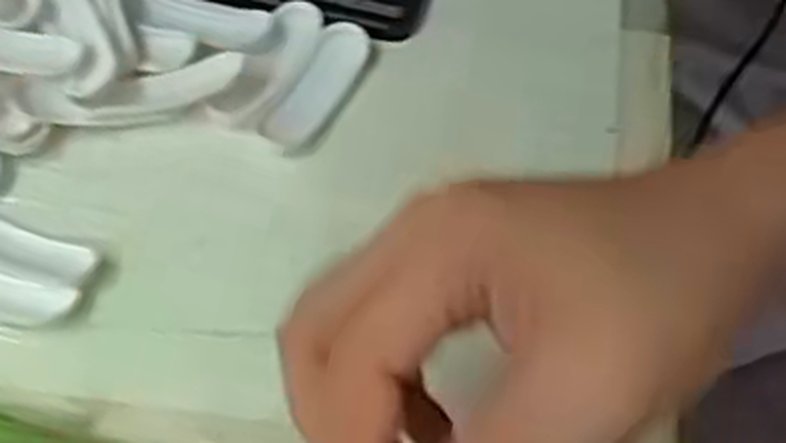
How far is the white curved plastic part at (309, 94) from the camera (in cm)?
46.5
